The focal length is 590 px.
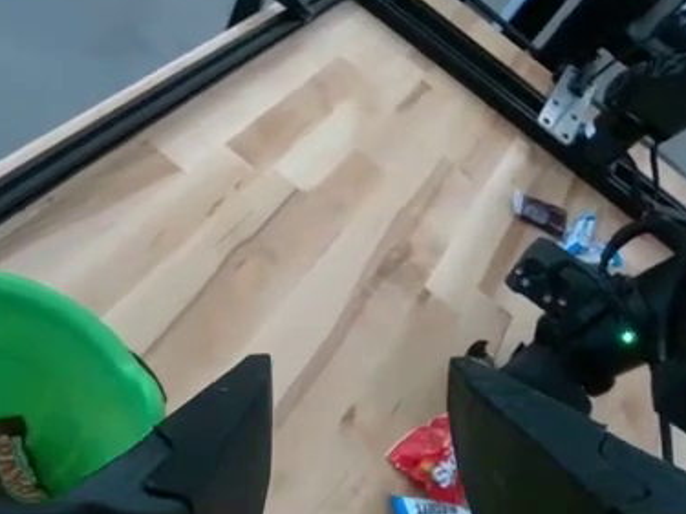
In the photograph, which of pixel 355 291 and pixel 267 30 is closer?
pixel 355 291

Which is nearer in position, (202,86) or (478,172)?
(202,86)

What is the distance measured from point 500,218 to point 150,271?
379mm

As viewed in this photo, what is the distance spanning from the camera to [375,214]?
56.3 cm

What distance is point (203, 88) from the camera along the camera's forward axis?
0.551 m

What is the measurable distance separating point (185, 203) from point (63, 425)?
22.2 centimetres

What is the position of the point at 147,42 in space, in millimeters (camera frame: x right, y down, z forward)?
(-602, -655, 1798)

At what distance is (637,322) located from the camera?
1.290ft

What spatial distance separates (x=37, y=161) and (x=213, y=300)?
0.530ft

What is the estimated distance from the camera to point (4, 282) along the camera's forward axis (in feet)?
0.792

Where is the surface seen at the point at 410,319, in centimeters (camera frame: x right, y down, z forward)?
(5.7, 5.4, 51.1)

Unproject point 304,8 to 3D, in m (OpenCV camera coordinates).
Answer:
(-0.043, -0.268, 0.645)

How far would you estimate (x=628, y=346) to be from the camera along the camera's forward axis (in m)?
0.399

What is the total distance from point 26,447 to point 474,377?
0.966ft

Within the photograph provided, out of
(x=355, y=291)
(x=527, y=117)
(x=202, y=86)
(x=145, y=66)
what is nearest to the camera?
(x=355, y=291)

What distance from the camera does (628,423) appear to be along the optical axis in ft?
1.833

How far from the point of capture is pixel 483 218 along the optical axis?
631 mm

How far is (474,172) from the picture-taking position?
667 millimetres

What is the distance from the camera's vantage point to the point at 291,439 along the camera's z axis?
0.406 metres

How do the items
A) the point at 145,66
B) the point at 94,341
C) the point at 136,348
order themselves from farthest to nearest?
the point at 145,66 → the point at 136,348 → the point at 94,341

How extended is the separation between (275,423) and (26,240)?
0.214 m

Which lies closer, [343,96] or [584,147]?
[343,96]

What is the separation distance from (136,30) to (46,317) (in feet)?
5.894
